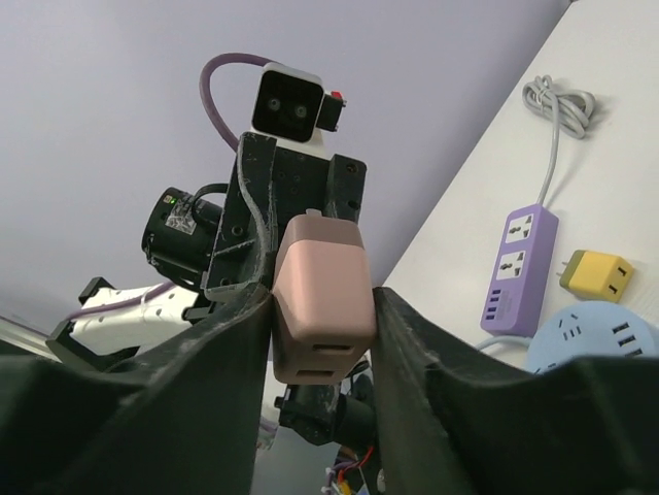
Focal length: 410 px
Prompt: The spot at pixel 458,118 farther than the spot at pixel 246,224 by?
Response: Roughly 21.2 inches

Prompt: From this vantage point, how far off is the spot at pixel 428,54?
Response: Roughly 28.6 inches

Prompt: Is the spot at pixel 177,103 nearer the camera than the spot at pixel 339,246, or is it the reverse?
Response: The spot at pixel 339,246

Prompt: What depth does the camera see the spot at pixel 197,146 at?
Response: Roughly 27.5 inches

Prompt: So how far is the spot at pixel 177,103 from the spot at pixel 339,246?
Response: Roughly 25.5 inches

